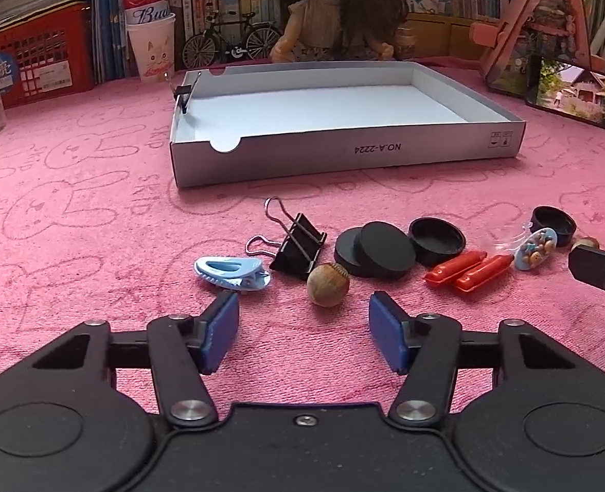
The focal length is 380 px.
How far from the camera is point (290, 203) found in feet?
0.818

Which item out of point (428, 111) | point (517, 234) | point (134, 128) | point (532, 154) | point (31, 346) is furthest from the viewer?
point (428, 111)

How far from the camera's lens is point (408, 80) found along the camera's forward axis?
46.9 cm

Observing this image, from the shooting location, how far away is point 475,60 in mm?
600

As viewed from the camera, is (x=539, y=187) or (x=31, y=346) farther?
(x=539, y=187)

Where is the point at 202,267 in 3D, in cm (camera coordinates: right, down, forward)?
(-5.0, 1.1, 18.7)

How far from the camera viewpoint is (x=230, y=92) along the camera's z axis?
17.02 inches

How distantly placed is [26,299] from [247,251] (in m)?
0.132

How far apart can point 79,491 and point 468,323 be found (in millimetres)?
172

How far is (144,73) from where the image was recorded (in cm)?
49.9

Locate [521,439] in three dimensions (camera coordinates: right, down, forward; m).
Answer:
(0.035, 0.033, 0.050)

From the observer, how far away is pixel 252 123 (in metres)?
0.350

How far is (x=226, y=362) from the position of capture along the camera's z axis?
15.7 centimetres

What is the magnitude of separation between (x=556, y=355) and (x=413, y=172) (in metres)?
0.226

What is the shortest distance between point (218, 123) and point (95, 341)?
0.993ft

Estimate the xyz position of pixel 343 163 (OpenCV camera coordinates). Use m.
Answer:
(0.030, -0.060, 0.274)

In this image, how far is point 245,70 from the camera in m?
0.424

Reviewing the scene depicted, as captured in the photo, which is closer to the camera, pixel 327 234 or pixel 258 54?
pixel 327 234

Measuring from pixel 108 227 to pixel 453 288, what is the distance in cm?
20.9

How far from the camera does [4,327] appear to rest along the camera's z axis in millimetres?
156

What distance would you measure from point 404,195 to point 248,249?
116 mm

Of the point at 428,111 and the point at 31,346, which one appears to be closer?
the point at 31,346

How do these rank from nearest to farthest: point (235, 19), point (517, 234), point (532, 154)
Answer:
point (517, 234)
point (532, 154)
point (235, 19)
